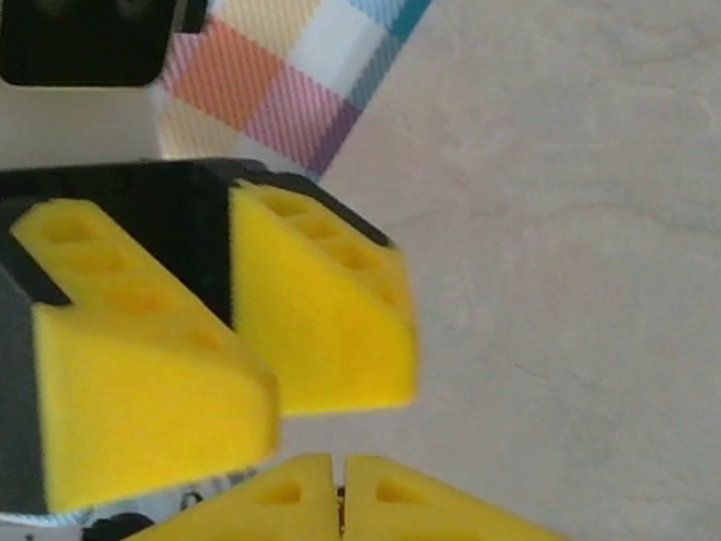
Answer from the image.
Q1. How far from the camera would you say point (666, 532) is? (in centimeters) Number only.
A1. 37.6

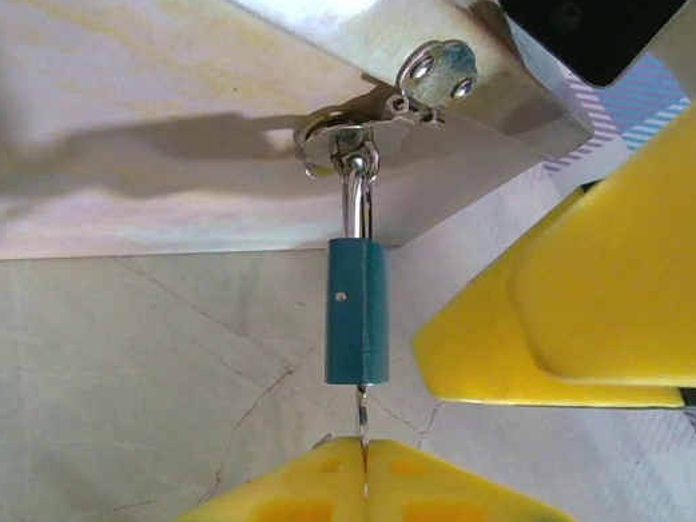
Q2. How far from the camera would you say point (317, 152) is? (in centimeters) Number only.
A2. 9.9

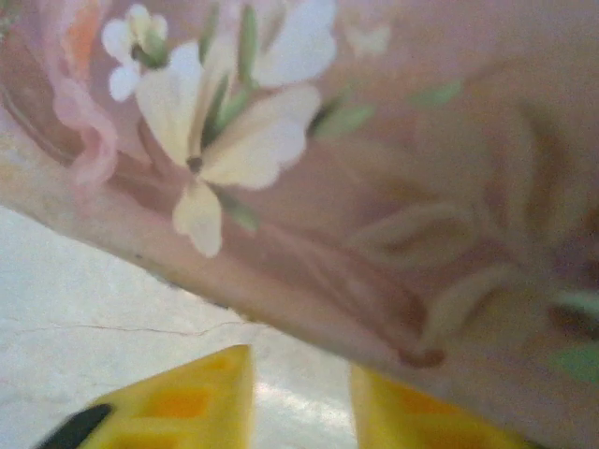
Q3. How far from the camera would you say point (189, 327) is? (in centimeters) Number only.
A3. 15.5

